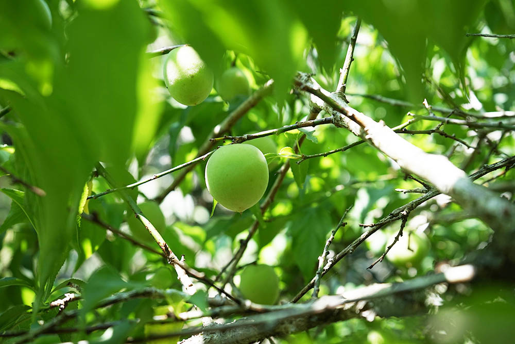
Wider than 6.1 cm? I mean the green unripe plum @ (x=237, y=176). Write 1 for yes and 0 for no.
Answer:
0
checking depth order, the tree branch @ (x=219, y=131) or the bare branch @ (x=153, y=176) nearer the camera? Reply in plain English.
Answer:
The closer one is the bare branch.
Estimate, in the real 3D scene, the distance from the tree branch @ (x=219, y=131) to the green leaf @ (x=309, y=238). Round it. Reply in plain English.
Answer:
About 11 cm, straight-line.
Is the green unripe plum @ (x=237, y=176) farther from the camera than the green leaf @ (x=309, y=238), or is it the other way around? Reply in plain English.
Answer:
Probably the green leaf.
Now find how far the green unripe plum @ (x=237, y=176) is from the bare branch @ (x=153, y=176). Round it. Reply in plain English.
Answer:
Around 4 cm, point to point.
